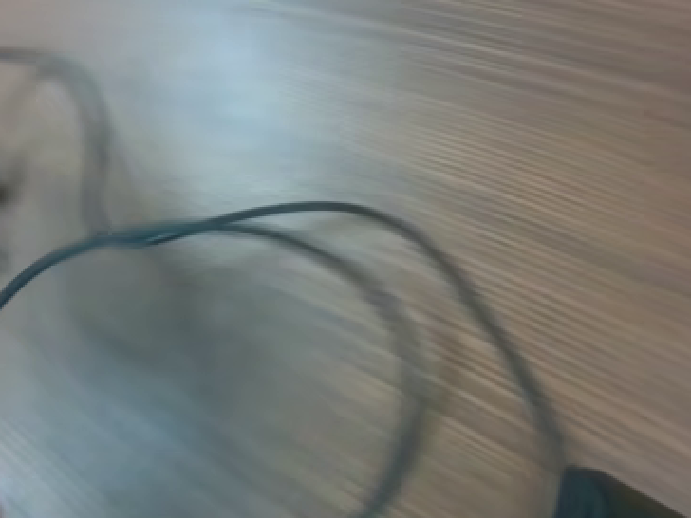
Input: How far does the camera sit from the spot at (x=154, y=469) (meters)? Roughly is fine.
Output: 0.26
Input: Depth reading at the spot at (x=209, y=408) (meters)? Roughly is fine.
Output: 0.25
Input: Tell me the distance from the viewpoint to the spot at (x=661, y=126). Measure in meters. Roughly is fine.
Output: 0.21
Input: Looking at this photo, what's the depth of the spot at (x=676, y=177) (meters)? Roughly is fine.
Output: 0.21
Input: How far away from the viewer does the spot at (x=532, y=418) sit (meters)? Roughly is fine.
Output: 0.21
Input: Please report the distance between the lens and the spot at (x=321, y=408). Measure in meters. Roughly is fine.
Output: 0.24
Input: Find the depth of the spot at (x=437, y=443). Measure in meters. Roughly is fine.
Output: 0.22
